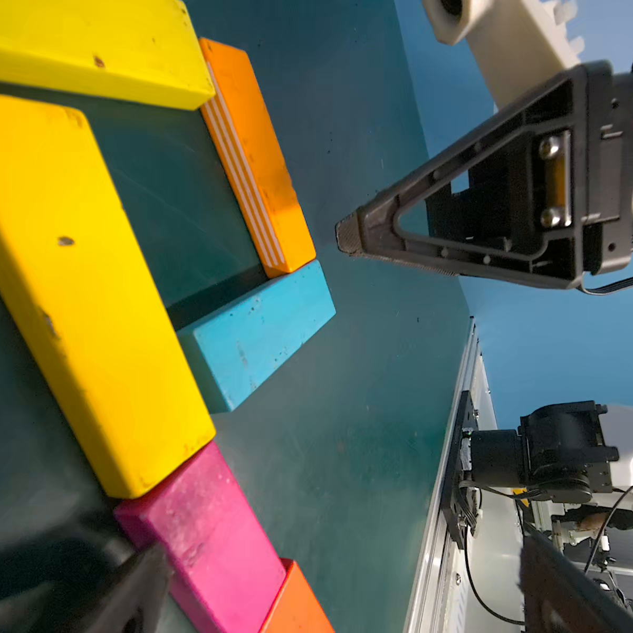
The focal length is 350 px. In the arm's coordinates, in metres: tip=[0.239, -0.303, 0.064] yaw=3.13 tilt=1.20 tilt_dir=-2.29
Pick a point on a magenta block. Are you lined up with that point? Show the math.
Magenta block: pixel (193, 512)
Where the gripper would land if lowered straight down: (239, 525)
Gap right in the picture: about -0.018 m
Gap up in the picture: about 0.005 m
Picture right, in the arm's axes = (cos(yaw), sin(yaw)) = (cos(3.13), sin(3.13)) = (-1.000, 0.012)
Picture up, in the arm's axes = (-sin(yaw), cos(yaw)) = (-0.012, -1.000)
Move = gap right * picture right + gap up * picture up = -0.018 * (-1.000, 0.012) + 0.005 * (-0.012, -1.000) = (0.018, -0.005) m
Target = tip + move = (0.239, -0.303) + (0.018, -0.005) = (0.257, -0.308) m
Length of the move = sqrt(0.018^2 + (-0.005)^2) = 0.019 m
Lined up (within 0.02 m)? 0.019 < 0.02, so yes
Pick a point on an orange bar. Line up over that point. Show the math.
Orange bar: pixel (235, 113)
Where the gripper would land if lowered straight down: (239, 525)
Gap right in the picture: about -0.023 m
Gap up in the picture: about 0.138 m
Picture right, in the arm's axes = (cos(yaw), sin(yaw)) = (cos(3.13), sin(3.13)) = (-1.000, 0.012)
Picture up, in the arm's axes = (-sin(yaw), cos(yaw)) = (-0.012, -1.000)
Move = gap right * picture right + gap up * picture up = -0.023 * (-1.000, 0.012) + 0.138 * (-0.012, -1.000) = (0.021, -0.138) m
Target = tip + move = (0.239, -0.303) + (0.021, -0.138) = (0.260, -0.441) m
Length of the move = sqrt(0.021^2 + (-0.138)^2) = 0.140 m
Lined up to begin with (within 0.02 m)? 0.140 >= 0.02, so no
